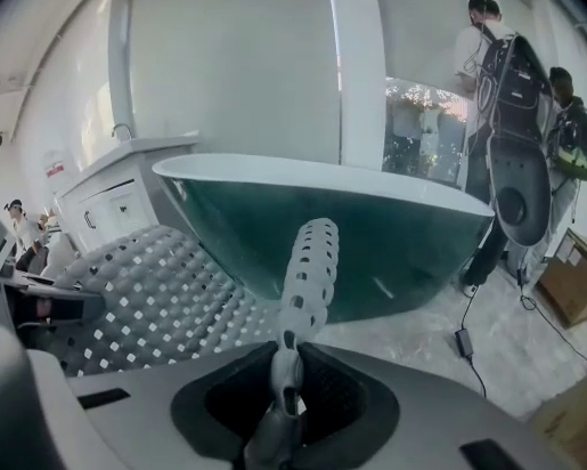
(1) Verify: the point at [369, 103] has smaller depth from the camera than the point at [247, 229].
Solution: No
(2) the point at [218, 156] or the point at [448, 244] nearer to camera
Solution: point at [448, 244]
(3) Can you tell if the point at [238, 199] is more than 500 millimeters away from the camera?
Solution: No
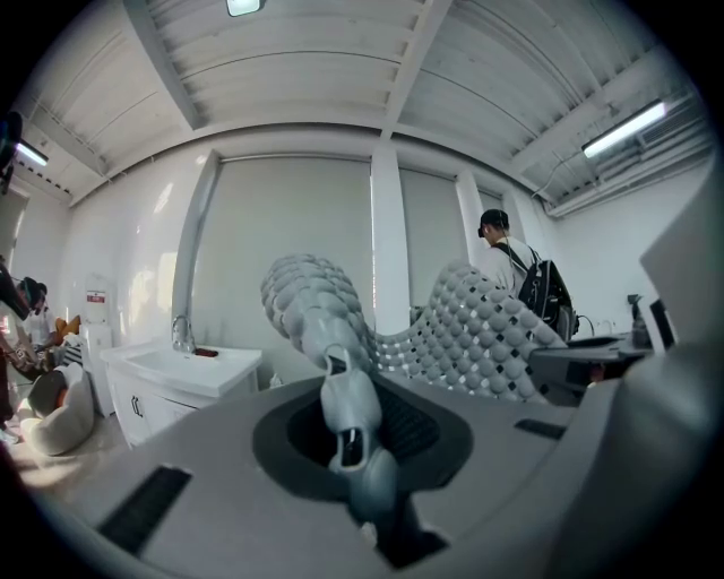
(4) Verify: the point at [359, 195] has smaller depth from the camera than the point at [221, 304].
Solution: No
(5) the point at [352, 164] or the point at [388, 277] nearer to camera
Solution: point at [388, 277]
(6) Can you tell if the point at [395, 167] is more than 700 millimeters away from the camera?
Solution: Yes
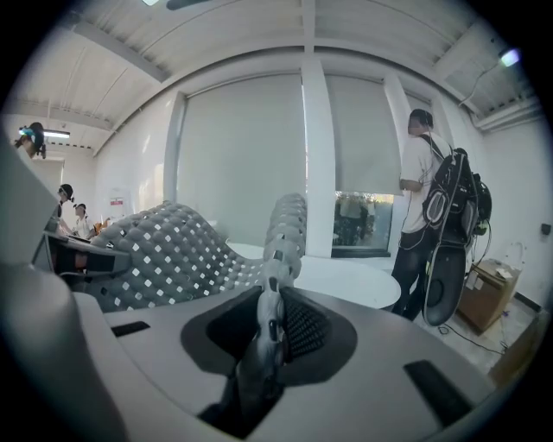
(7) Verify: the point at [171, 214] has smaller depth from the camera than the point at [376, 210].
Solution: Yes
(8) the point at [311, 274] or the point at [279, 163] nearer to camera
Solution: point at [311, 274]
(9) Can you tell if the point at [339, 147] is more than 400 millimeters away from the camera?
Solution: Yes
